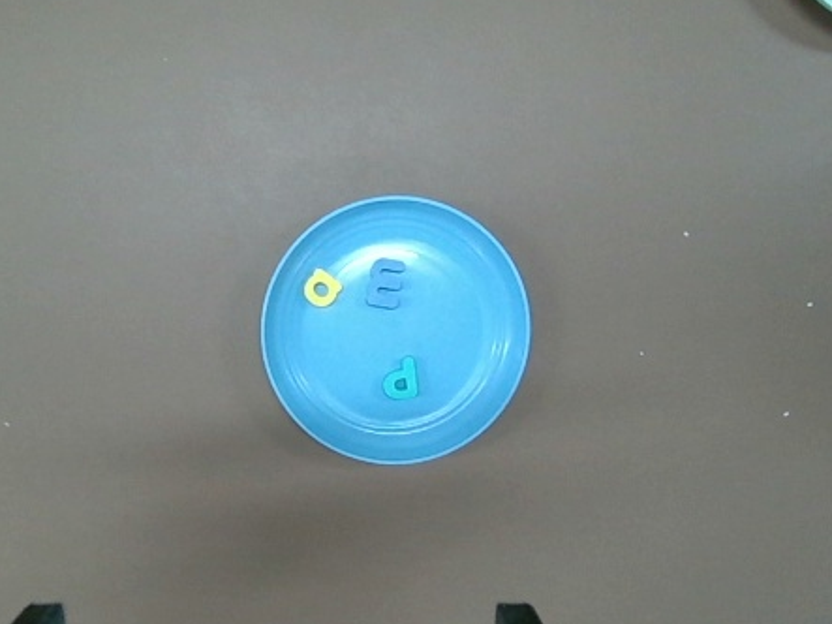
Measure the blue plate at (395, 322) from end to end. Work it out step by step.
Real span ≈ 19.6 cm
Edge pixels: (301, 425), (491, 235)
Span in pixels = √((491 - 301)² + (425 - 235)²) = 269 px
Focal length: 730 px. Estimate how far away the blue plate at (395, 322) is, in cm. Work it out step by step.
Depth = focal length · real span / span in pixels = 730 · 19.6 / 269 = 53.2 cm
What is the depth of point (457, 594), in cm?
58.1
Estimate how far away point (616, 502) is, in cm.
57.5
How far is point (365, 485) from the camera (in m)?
0.569
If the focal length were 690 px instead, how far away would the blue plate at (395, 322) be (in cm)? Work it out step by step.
Depth = focal length · real span / span in pixels = 690 · 19.6 / 269 = 50.3 cm
